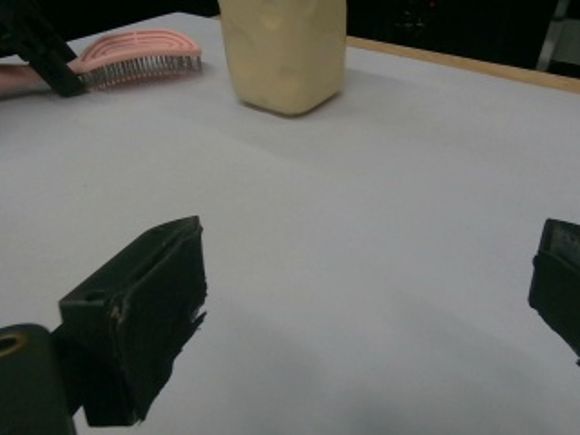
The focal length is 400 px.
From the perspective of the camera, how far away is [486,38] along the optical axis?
1.511 metres

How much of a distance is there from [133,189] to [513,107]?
1.009ft

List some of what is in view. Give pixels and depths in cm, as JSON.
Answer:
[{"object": "hairbrush", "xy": [138, 53], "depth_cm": 39.6}]

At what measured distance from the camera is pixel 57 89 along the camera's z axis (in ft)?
1.272

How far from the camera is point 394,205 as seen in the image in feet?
0.768

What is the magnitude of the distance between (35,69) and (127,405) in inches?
15.85

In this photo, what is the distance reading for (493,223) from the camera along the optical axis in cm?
21.3

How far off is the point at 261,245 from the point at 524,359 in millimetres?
136

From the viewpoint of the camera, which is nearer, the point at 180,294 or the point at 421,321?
the point at 180,294

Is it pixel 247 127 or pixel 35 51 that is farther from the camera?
pixel 35 51

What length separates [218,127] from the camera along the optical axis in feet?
1.075

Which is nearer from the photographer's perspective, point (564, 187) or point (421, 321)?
point (421, 321)

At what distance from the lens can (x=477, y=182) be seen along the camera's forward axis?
0.803 feet

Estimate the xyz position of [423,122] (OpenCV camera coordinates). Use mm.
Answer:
(108, -77, 311)

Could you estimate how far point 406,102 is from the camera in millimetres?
342

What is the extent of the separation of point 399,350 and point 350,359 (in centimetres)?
2.1

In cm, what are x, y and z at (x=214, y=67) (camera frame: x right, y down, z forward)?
(-8.1, -16.3, 43.8)

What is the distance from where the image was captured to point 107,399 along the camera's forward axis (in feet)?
0.221
